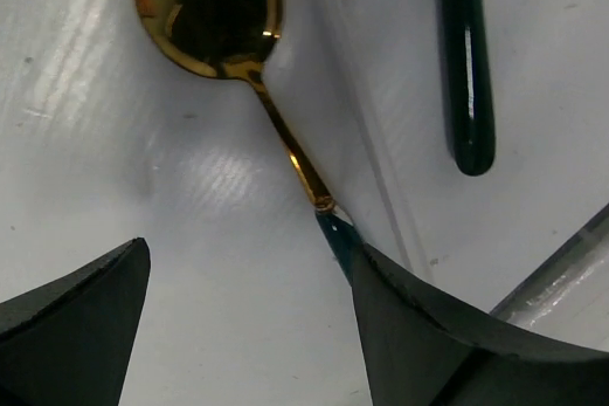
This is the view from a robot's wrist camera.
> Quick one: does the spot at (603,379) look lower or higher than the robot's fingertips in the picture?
lower
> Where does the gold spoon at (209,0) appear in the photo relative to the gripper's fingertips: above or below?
above
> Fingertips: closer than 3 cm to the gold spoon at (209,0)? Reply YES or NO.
NO
